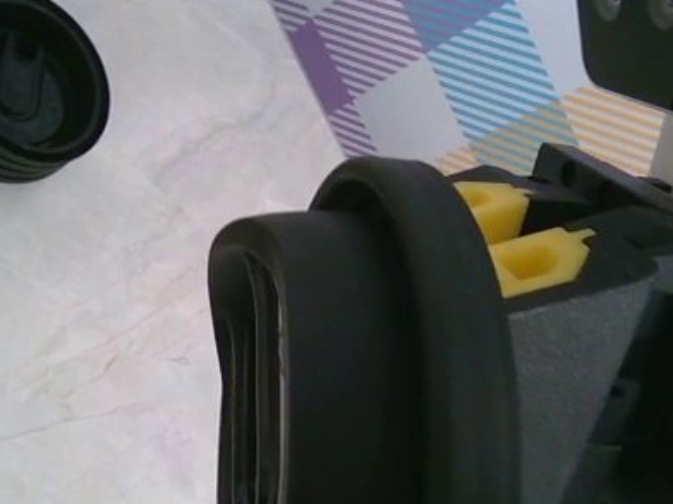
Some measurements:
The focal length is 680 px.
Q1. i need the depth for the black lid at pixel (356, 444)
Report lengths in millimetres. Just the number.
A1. 67

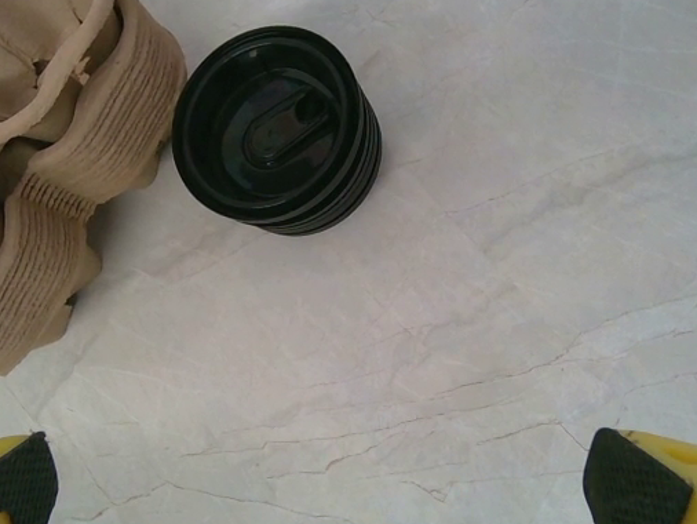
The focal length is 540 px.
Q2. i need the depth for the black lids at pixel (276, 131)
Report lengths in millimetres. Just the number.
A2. 252

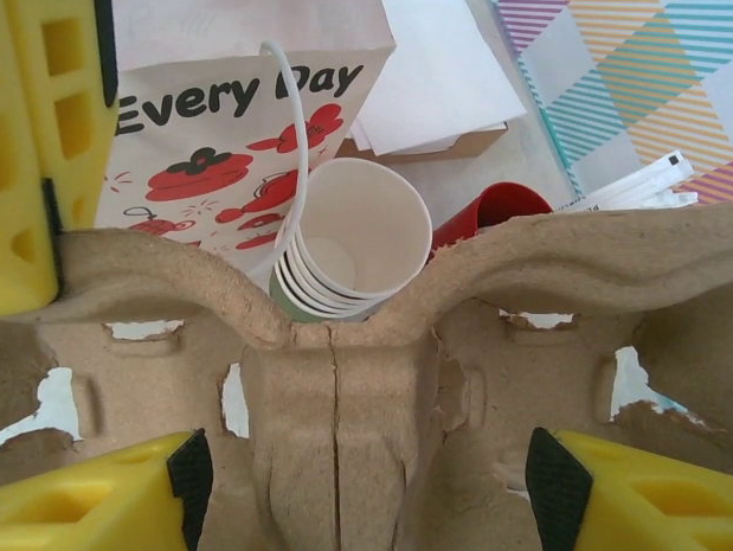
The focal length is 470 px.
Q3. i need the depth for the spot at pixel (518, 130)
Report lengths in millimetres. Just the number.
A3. 597

